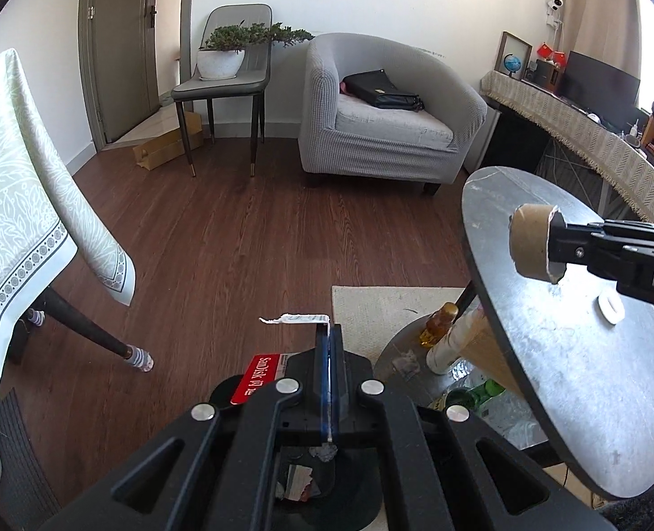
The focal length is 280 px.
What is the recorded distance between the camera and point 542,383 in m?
0.117

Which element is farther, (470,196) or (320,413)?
(470,196)

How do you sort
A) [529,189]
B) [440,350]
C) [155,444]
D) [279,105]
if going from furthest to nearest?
[279,105] → [440,350] → [529,189] → [155,444]

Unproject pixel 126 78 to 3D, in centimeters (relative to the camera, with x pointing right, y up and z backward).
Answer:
(-157.1, 144.8, -133.1)

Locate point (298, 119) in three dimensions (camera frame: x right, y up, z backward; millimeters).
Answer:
(-162, 837, -1421)

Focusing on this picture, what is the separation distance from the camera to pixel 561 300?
164mm

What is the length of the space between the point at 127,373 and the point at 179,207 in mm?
689

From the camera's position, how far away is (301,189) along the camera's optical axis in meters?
1.136

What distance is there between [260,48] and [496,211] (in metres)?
1.341

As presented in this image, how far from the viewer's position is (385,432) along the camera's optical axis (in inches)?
2.39

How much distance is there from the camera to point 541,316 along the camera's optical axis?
15.1 centimetres

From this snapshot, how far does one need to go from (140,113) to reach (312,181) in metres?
1.846

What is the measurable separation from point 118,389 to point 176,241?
0.543 meters

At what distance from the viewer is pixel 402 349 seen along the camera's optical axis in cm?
54.7

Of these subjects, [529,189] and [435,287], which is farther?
[435,287]

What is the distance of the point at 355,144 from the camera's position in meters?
0.934

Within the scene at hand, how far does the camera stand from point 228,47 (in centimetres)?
77.6
